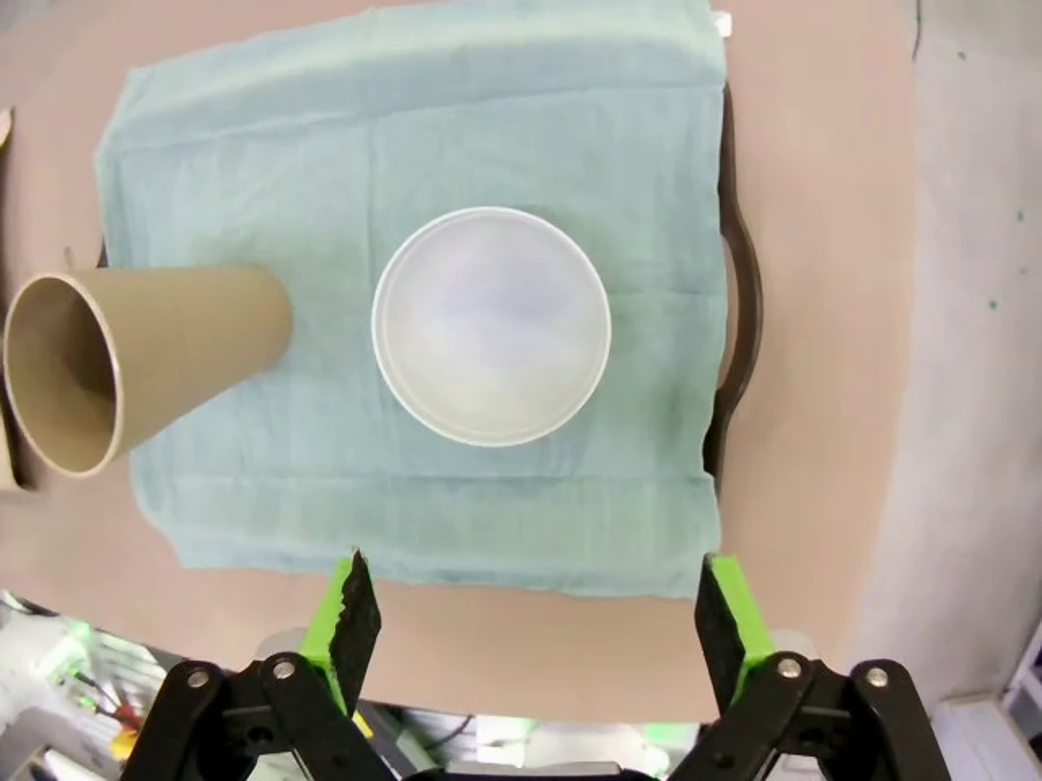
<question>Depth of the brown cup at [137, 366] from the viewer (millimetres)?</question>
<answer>Its depth is about 196 millimetres.</answer>
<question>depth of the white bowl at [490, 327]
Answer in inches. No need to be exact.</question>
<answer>About 12 inches from the camera.</answer>
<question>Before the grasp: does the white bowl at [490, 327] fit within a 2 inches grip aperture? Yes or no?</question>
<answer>No</answer>
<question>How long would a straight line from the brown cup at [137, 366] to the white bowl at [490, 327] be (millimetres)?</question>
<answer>178 millimetres or so.</answer>
